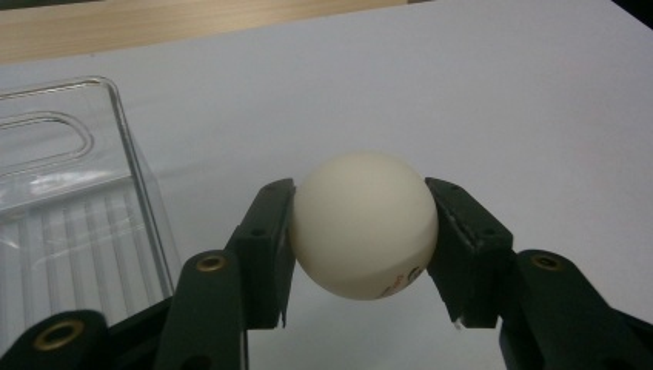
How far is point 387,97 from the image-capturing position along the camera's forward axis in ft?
0.900

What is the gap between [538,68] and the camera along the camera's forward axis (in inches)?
13.09

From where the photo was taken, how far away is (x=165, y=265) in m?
0.178

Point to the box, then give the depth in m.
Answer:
[70, 193], 0.191 m

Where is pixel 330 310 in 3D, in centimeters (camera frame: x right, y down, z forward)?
(0.2, 6.8, 18.1)

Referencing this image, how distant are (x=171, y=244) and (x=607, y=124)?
374 mm

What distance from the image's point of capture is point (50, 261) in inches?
6.76

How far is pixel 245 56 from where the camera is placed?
27.3cm

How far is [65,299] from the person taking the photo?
0.538ft

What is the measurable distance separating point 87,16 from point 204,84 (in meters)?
0.150

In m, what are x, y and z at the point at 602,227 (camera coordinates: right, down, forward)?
(0.200, 0.031, 0.241)

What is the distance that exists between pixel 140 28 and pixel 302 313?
286 millimetres

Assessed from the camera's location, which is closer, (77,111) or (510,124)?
(77,111)

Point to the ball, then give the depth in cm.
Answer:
(362, 224), 6.9 cm

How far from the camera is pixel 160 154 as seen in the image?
8.42 inches

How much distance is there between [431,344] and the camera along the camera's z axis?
0.181m

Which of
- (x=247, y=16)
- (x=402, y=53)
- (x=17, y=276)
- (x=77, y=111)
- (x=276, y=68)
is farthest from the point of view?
(x=247, y=16)

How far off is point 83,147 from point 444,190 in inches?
8.77

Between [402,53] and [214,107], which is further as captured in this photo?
[402,53]
